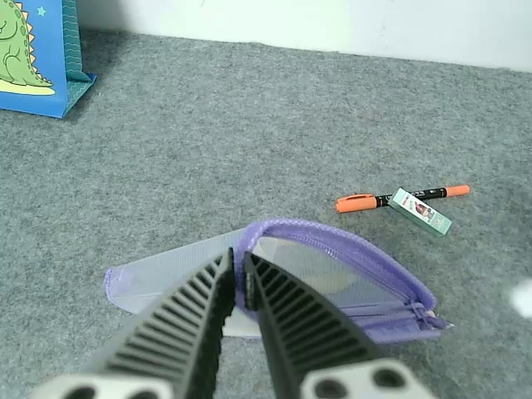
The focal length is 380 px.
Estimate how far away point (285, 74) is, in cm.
35.2
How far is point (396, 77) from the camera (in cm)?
35.9
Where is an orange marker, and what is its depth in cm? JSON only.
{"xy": [353, 203], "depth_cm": 30.5}
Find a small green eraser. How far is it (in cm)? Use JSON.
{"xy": [416, 211], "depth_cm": 31.3}
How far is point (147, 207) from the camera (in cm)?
30.6
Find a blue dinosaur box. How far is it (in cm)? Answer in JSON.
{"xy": [43, 78], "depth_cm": 31.2}
